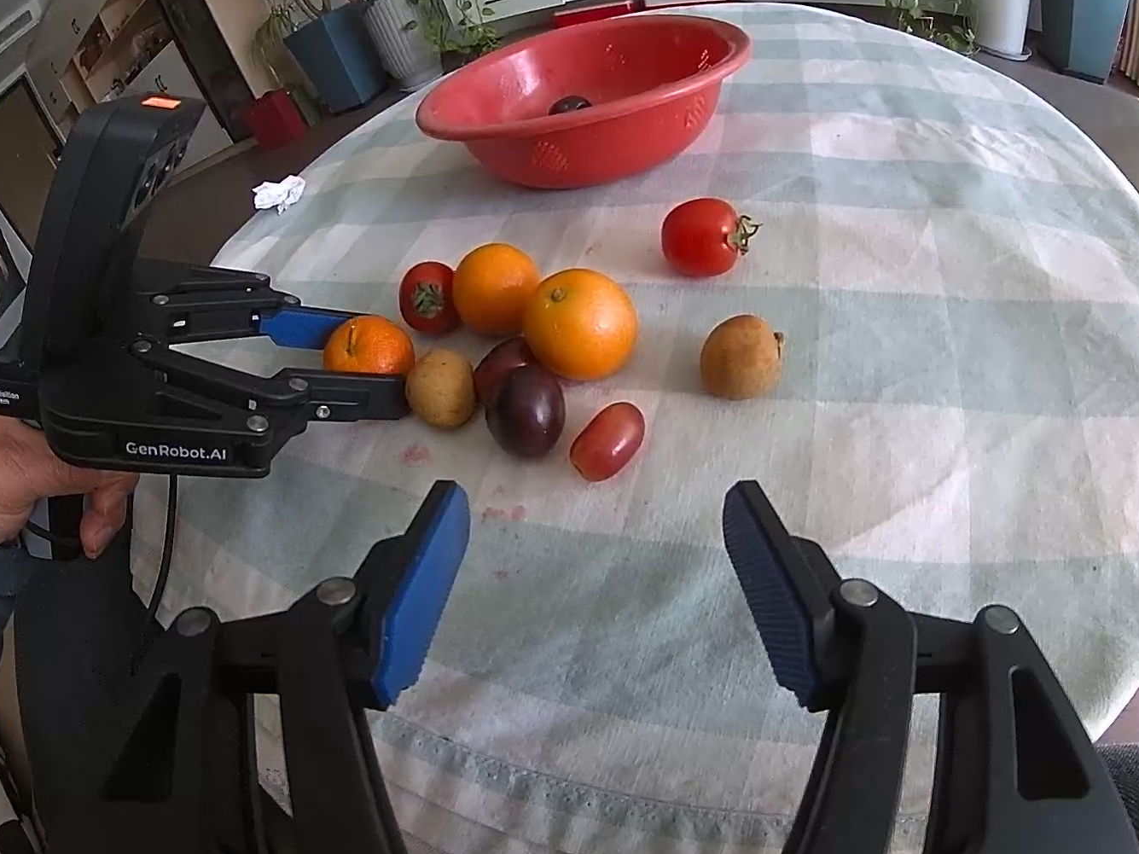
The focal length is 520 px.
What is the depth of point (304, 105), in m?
2.292
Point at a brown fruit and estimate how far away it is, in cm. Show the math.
Location: (740, 357)
Edge pixels: (739, 400), (742, 314)
Size in pixels = √((742 - 739)² + (400 - 314)²) = 86 px
Physical size ≈ 2.7 cm
Depth = focal length × physical size / size in pixels = 520 × 2.7 / 86 = 16.3 cm
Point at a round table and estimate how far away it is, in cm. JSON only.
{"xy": [973, 362], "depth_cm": 15.0}
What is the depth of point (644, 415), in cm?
17.5
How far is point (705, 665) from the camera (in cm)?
11.6
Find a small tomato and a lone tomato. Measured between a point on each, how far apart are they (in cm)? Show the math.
Small tomato: at (608, 440), depth ≈ 15.6 cm
Lone tomato: at (700, 236), depth ≈ 19.4 cm
Difference across the image ≈ 8.0 cm
Depth difference = 19.4 - 15.6 = 3.8 cm
Straight-line distance = √(difference across the image² + depth difference²) = √(8.0² + 3.8²) = 8.9 cm
